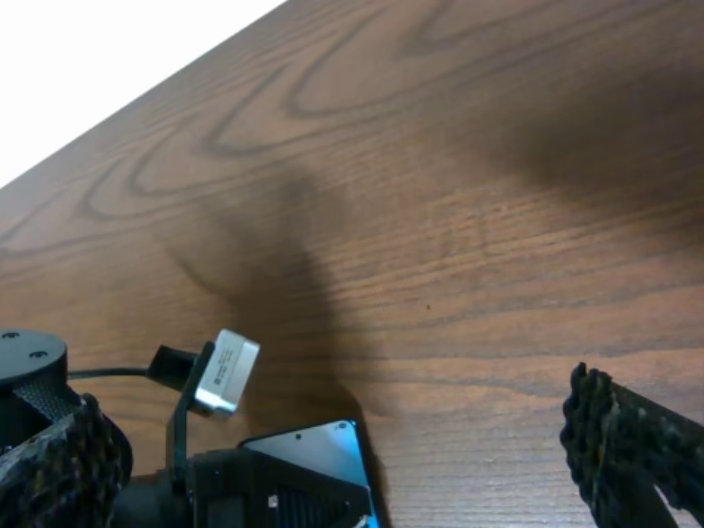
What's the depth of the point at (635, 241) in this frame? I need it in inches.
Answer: 9.6 in
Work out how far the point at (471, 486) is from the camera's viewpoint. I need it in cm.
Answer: 25.9 cm
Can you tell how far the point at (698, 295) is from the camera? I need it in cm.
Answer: 22.8 cm
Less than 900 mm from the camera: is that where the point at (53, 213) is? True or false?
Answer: true
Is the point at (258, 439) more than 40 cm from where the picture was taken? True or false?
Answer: false
